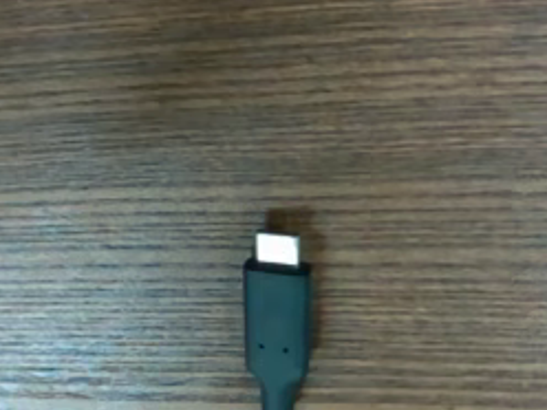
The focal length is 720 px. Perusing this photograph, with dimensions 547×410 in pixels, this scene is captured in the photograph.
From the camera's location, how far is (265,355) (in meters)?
0.14

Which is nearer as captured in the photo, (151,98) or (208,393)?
(151,98)

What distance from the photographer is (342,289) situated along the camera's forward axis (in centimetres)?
13.5

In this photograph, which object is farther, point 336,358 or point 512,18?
point 336,358

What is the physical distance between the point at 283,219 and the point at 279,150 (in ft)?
0.04

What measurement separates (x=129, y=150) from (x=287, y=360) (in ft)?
0.16

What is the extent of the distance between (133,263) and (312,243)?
35 mm

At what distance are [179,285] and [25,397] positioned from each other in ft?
0.15

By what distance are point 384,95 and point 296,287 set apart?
0.121ft

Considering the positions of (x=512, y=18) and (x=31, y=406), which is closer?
(x=512, y=18)

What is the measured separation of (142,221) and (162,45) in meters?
0.03

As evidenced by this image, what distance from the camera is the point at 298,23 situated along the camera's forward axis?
11.9 centimetres

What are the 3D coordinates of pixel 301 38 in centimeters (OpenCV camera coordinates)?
(0.4, -2.7, 12.0)

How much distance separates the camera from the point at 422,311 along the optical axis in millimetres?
135

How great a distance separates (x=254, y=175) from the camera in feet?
0.42

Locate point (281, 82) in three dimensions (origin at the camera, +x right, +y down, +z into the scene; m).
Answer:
(0.001, -0.020, 0.122)

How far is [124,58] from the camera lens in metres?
0.12

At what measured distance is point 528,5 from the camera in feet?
0.38

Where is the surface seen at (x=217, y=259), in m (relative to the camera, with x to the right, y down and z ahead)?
(-0.011, 0.010, 0.135)

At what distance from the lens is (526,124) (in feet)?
0.40

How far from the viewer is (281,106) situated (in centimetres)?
12.4
